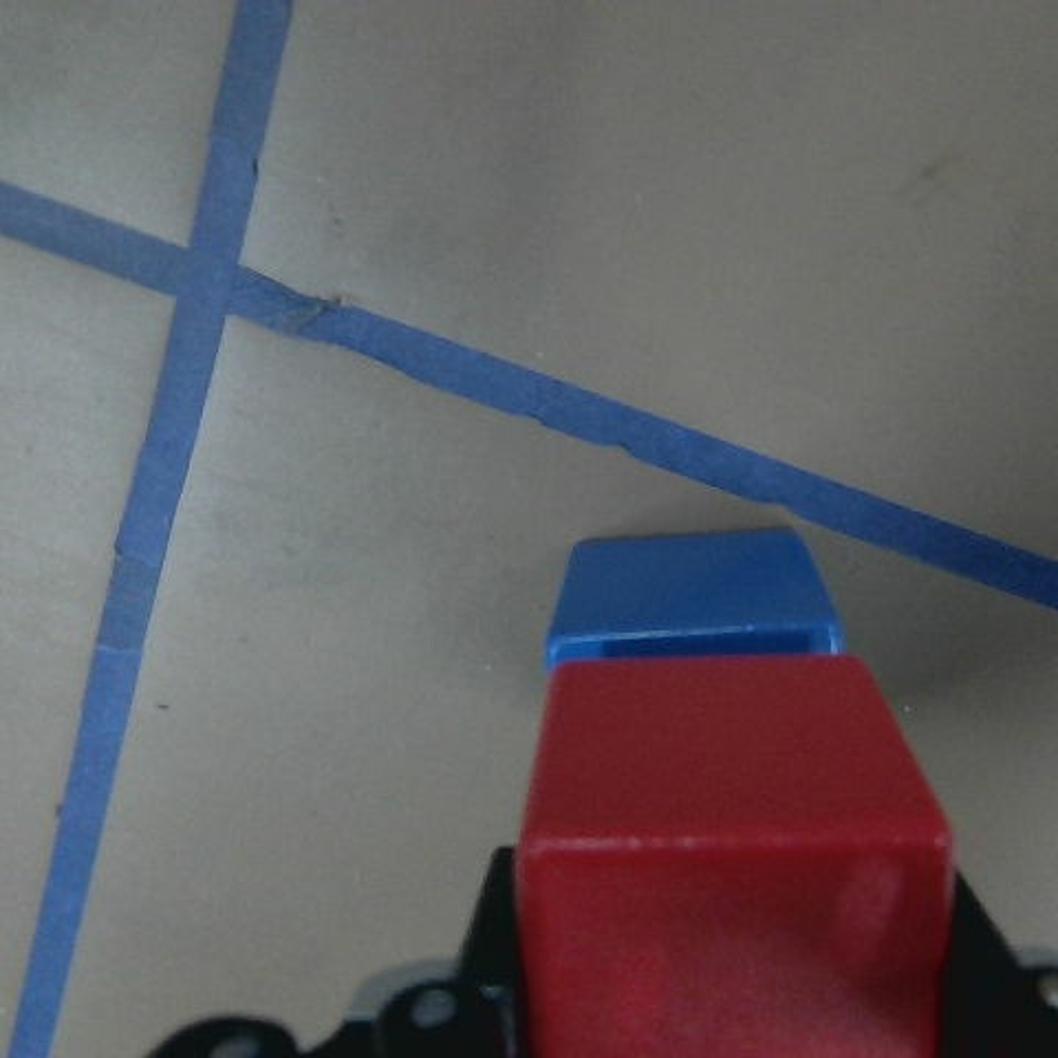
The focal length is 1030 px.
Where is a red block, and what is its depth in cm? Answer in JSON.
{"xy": [735, 871], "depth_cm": 11.9}
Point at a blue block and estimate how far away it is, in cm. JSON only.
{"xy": [710, 594], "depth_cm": 18.3}
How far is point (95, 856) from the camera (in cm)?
24.0
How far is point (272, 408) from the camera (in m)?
0.21
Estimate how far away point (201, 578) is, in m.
0.22
